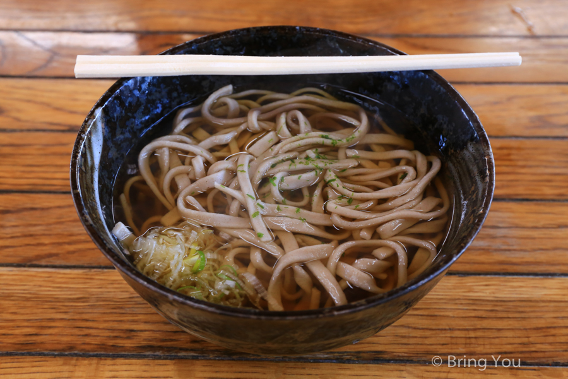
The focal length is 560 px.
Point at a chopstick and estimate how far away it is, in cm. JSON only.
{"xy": [277, 65], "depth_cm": 27.8}
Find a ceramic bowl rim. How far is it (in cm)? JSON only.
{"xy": [272, 313], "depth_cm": 19.5}
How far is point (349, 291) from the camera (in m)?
0.247
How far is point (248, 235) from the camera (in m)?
0.262
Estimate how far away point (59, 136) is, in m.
0.328
